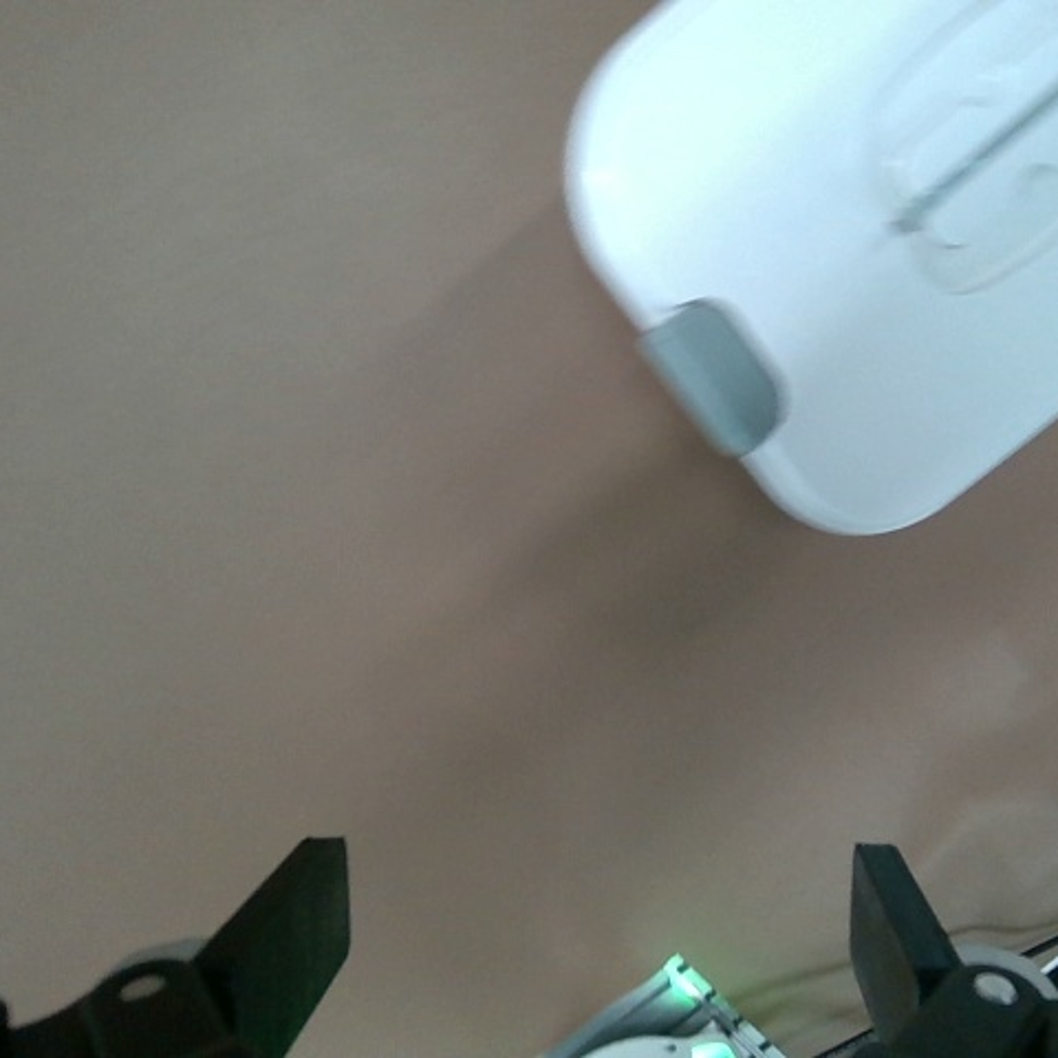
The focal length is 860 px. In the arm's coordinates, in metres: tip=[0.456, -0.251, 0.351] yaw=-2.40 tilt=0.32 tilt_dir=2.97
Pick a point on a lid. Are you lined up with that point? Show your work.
Lid: at (887, 230)
Spot straight below the gripper: (513, 446)
Gap right in the picture ≈ 0.154 m
Gap up in the picture ≈ 0.114 m
Picture right, in the arm's axes = (cos(yaw), sin(yaw)) = (cos(-2.40), sin(-2.40)) = (-0.737, -0.675)
Picture up, in the arm's axes = (-sin(yaw), cos(yaw)) = (0.675, -0.737)
Move = gap right * picture right + gap up * picture up = 0.154 * (-0.737, -0.675) + 0.114 * (0.675, -0.737) = (-0.037, -0.188) m
New position = tip + move = (0.456, -0.251) + (-0.037, -0.188) = (0.419, -0.439) m
Distance to move = sqrt((-0.037)^2 + (-0.188)^2) = 0.192 m
Lined up (within 0.02 m)? 0.192 >= 0.02, so no
